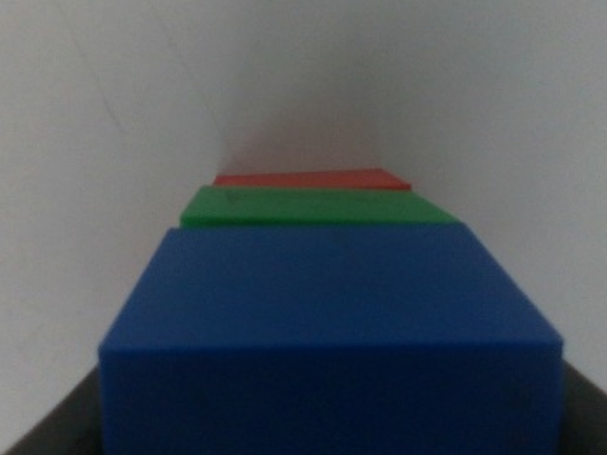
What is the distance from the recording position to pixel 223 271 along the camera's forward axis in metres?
0.128

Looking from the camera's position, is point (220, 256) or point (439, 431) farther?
point (220, 256)

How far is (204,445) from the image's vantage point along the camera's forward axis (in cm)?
9.4

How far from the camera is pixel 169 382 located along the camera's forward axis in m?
0.094

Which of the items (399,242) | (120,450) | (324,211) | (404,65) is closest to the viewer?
(120,450)

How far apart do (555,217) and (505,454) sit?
15.8 cm

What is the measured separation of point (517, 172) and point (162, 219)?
10.8cm

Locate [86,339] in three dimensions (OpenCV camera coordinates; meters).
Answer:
(-0.066, 0.034, 0.242)

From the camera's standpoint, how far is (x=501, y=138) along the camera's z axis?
23.8 cm

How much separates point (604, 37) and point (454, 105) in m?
0.049

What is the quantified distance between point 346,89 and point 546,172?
0.217ft

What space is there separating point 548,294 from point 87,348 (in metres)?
0.143

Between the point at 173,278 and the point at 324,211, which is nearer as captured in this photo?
the point at 173,278

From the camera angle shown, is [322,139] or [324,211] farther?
[322,139]

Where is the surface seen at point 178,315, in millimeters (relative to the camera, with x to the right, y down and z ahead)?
(-17, 12, 107)

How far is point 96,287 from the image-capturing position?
239 millimetres

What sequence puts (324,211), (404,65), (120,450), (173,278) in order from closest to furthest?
(120,450), (173,278), (324,211), (404,65)

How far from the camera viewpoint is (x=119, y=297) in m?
0.240

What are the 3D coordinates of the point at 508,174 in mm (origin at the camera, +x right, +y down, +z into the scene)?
(62, -16, 240)

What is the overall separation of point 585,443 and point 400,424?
0.069 feet

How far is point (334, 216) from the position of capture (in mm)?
175

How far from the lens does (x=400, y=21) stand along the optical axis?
0.230 meters

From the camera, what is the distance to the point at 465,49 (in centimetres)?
23.3
